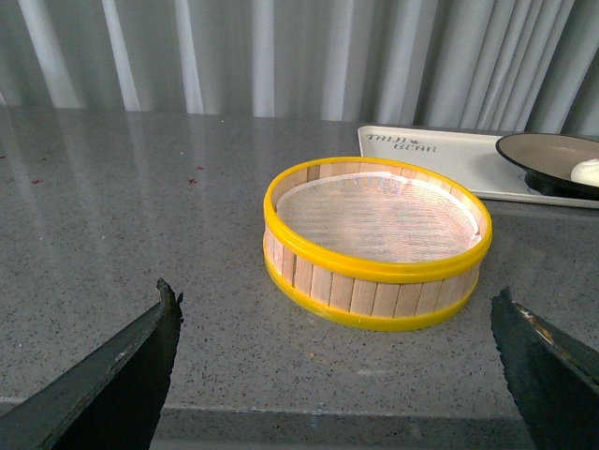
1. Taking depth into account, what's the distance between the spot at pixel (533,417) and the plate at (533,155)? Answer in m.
around 0.644 meters
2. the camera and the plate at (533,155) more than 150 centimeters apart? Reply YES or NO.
NO
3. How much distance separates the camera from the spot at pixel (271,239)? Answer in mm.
around 333 millimeters
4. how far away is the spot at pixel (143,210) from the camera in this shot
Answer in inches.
around 17.7 inches
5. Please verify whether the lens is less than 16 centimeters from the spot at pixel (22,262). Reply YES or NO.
NO
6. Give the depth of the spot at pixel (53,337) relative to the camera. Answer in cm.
around 28.7 centimeters
